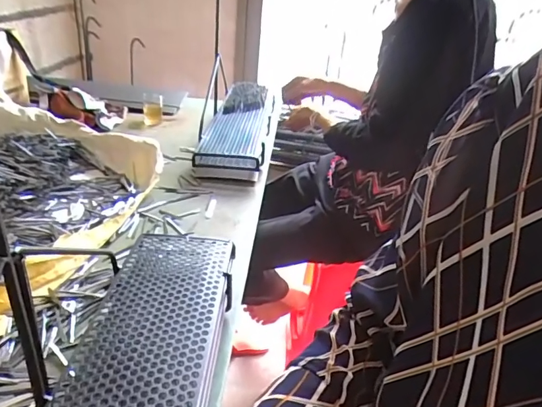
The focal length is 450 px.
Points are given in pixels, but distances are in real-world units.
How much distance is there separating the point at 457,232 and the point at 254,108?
110.4 cm

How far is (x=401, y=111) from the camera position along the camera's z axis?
3.302ft

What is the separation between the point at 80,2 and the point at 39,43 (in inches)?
11.95

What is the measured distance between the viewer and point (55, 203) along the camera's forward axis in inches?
34.34

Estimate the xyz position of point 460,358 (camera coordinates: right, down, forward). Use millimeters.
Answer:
(109, 89, 267)

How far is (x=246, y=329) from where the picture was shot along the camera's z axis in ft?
4.564

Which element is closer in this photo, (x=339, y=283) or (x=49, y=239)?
(x=49, y=239)

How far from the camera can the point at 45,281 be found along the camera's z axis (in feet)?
2.083

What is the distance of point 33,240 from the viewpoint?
0.747 m

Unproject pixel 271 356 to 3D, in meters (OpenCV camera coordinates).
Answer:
(0.000, 0.467, 1.368)

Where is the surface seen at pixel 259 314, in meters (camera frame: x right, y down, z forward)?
(-0.039, 0.345, 1.396)

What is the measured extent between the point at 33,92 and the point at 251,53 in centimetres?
131.0

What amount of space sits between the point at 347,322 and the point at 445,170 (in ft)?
0.516

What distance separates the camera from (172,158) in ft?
3.721

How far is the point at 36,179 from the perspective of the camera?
2.964 ft

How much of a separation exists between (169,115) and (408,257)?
1261 mm

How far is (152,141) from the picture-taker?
3.291 feet

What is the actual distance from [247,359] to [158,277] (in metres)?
0.848

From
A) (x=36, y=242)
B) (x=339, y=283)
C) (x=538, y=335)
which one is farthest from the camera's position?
(x=339, y=283)

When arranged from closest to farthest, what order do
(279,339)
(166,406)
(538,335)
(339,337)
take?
(538,335) → (339,337) → (166,406) → (279,339)

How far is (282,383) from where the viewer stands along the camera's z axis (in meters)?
0.340

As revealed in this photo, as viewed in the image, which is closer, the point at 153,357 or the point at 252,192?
the point at 153,357

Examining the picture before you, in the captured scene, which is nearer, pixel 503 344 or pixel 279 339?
pixel 503 344
